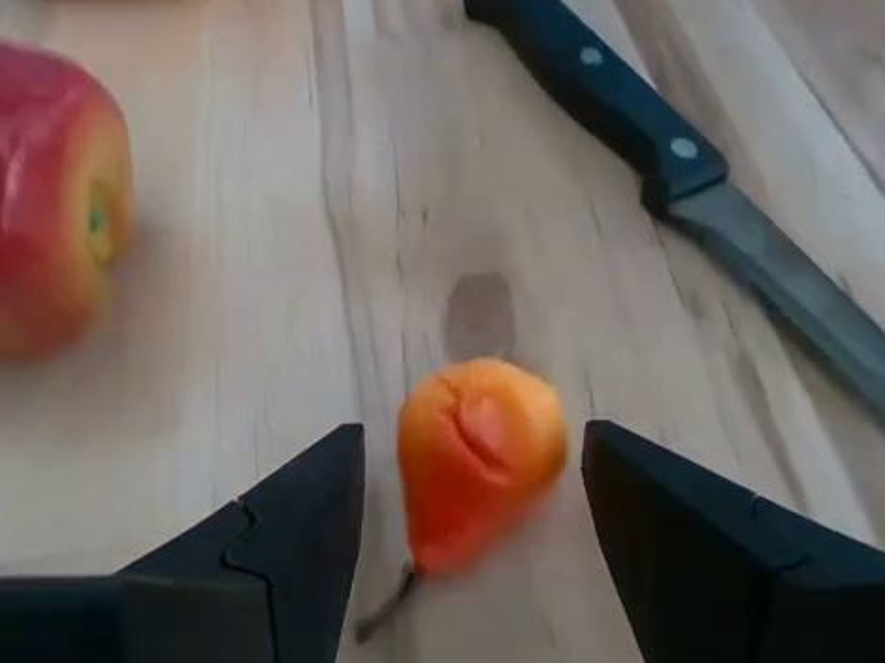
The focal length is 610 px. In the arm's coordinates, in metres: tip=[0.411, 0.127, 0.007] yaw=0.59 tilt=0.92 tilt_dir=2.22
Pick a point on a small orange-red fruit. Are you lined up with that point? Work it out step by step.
Small orange-red fruit: at (477, 452)
Spot straight below the gripper: (485, 444)
Gap right in the image ≈ -0.002 m
Gap up in the image ≈ -0.005 m
Image right, in the arm's axes = (cos(yaw), sin(yaw)) = (cos(0.59), sin(0.59)) = (0.831, 0.556)
Image up, in the arm's axes = (-sin(yaw), cos(yaw)) = (-0.556, 0.831)
Move = gap right × image right + gap up × image up = -0.002 × (0.831, 0.556) + (-0.005) × (-0.556, 0.831) = (0.001, -0.005) m
New position = tip + move = (0.411, 0.127) + (0.001, -0.005) = (0.412, 0.122) m
Length of the move = √(0.001² + (-0.005)²) = 0.005 m
Lined up (within 0.02 m)? 0.005 < 0.02, so yes
